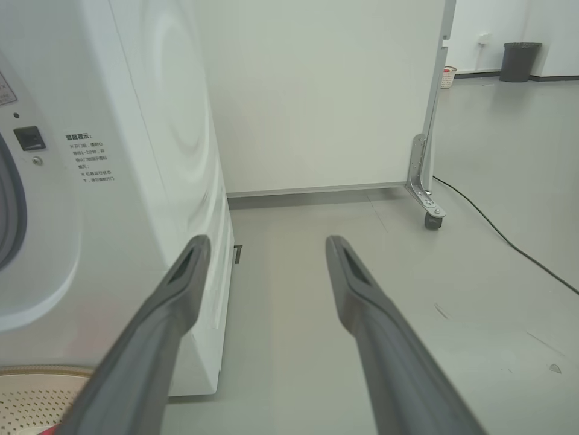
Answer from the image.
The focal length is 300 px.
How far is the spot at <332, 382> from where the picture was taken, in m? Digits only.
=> 0.498
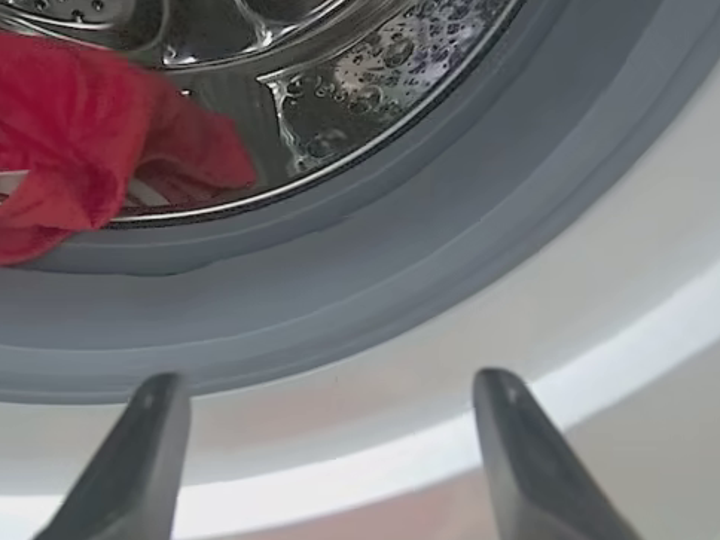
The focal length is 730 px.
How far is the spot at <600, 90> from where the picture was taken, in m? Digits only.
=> 0.187
